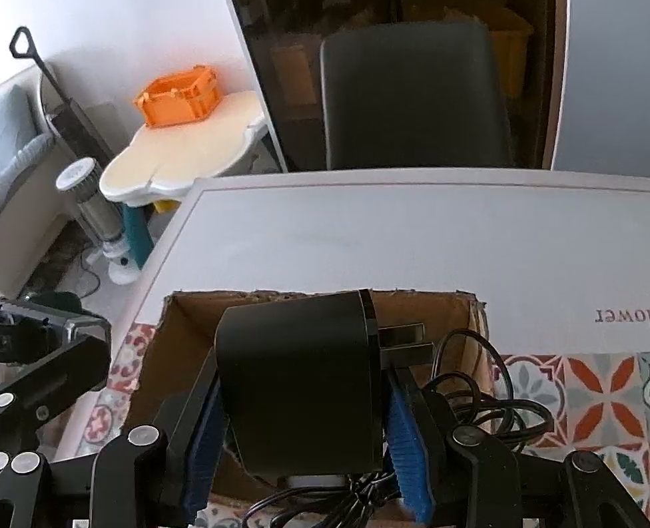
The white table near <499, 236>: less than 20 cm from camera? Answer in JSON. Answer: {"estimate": false}
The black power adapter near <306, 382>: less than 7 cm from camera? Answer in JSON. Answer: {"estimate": false}
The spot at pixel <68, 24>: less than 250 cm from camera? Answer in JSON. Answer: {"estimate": true}
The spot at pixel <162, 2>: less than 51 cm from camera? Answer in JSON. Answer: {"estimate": false}
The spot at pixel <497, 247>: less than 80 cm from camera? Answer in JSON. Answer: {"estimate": true}
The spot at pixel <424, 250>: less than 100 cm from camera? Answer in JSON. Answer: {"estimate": true}
